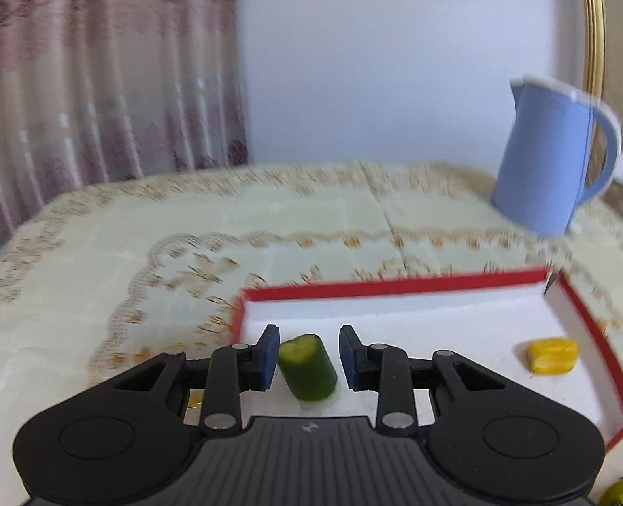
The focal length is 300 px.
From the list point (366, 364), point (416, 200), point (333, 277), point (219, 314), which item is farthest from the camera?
point (416, 200)

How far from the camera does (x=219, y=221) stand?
1.259ft

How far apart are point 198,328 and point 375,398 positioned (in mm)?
154

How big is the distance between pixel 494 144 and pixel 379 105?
448 millimetres

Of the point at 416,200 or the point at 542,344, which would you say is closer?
the point at 542,344

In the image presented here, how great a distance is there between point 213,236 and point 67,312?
20.1 cm

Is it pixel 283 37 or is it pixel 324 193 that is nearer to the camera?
pixel 324 193

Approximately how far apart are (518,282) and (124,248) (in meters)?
0.455

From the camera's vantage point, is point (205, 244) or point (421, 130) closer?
point (205, 244)

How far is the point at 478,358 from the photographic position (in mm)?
208

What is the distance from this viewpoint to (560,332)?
21.7 centimetres

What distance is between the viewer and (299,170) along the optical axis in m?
0.521

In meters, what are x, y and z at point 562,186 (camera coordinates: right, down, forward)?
(0.374, -0.101, 0.328)

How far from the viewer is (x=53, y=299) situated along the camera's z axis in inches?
10.09

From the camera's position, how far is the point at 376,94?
964mm

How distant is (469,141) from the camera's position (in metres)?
0.942

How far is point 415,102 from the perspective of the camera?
933 millimetres

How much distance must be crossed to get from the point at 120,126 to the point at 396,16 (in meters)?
0.947

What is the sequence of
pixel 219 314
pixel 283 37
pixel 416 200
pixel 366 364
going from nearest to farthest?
pixel 366 364, pixel 219 314, pixel 416 200, pixel 283 37

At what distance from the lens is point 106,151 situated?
728 millimetres

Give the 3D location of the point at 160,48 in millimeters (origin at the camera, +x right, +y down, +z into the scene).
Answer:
(-479, -657, 717)

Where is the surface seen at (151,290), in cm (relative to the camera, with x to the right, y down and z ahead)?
(-16.3, 3.8, 27.8)

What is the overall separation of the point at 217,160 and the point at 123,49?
630mm
